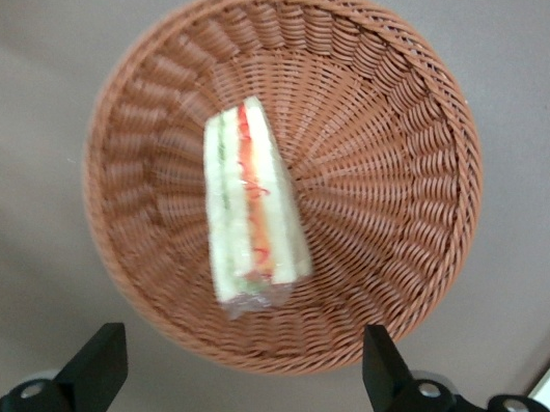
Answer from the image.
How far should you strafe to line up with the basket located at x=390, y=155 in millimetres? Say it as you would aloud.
Right: one hundred three millimetres
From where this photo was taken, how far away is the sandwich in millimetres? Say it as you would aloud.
Two hundred fifty-one millimetres
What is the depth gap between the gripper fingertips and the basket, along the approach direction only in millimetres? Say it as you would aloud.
One hundred sixty-nine millimetres
